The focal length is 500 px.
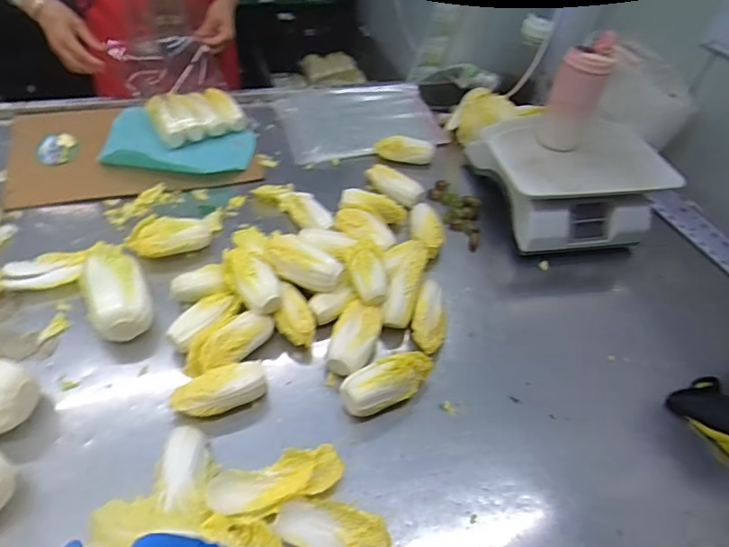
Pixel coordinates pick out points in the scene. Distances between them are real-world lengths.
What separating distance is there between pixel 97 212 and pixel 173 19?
22.50 inches

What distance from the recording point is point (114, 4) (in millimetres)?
1092

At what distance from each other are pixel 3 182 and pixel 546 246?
0.94 meters

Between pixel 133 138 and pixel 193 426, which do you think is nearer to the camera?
pixel 193 426

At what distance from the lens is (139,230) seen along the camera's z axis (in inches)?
30.20

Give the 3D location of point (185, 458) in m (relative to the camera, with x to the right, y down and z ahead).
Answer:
(-0.192, 0.198, 0.534)

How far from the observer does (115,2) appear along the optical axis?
1.09m

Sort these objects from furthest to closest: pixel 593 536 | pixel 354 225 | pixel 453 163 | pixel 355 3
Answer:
1. pixel 355 3
2. pixel 453 163
3. pixel 354 225
4. pixel 593 536

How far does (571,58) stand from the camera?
0.79 meters

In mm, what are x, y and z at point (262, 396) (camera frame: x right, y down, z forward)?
(-129, 155, 628)

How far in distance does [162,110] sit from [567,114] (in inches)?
29.96

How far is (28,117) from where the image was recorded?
987 mm

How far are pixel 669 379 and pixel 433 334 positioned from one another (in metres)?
0.34

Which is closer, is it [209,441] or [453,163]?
[209,441]

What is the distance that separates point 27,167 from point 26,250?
225 mm

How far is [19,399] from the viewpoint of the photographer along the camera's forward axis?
547mm

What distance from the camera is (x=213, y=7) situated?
112.6 centimetres

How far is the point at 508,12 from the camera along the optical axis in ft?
3.75

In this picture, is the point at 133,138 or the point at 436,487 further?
the point at 133,138

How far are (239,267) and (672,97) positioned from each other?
891 mm

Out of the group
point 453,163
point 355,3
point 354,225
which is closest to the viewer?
point 354,225

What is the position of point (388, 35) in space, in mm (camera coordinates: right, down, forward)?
(75, -749, 1568)

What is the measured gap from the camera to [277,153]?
3.303 feet
